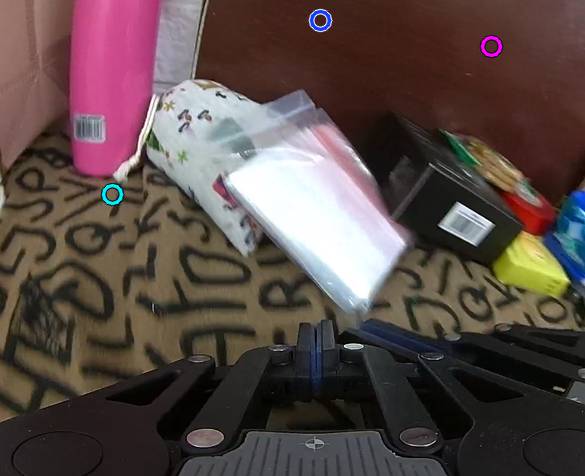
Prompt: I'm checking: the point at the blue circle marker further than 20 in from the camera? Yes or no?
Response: No

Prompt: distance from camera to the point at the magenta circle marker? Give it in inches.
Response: 9.0

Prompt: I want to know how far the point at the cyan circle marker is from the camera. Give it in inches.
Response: 8.4

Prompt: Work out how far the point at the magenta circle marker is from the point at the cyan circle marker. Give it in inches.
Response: 11.9

